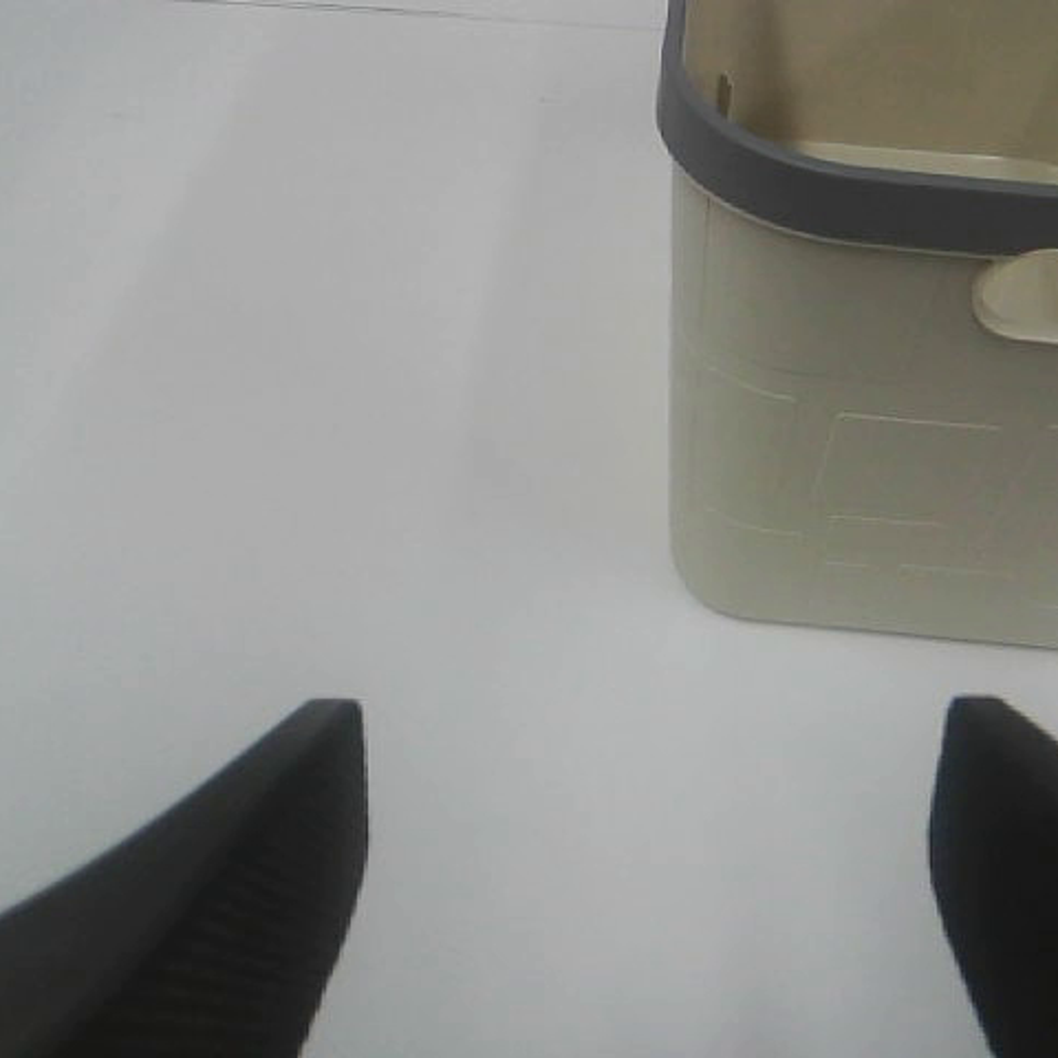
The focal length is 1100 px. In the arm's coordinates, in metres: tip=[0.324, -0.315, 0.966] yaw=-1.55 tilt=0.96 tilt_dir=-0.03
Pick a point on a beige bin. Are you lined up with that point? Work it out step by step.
Beige bin: pixel (1003, 488)
Going straight down, the gripper lands: below the image
Offset right in the image ≈ 0.119 m
Offset up in the image ≈ 0.141 m
Image right, in the arm's axes = (cos(yaw), sin(yaw)) = (cos(-1.55), sin(-1.55)) = (0.021, -1.000)
Image up, in the arm's axes = (-sin(yaw), cos(yaw)) = (1.000, 0.021)
Move = offset right × image right + offset up × image up = 0.119 × (0.021, -1.000) + 0.141 × (1.000, 0.021) = (0.143, -0.116) m
Goal = tip + move = (0.324, -0.315) + (0.143, -0.116) = (0.467, -0.431) m
Distance to move = √(0.143² + (-0.116)²) = 0.184 m
Lined up (within 0.02 m)? 0.184 ≥ 0.02, so no
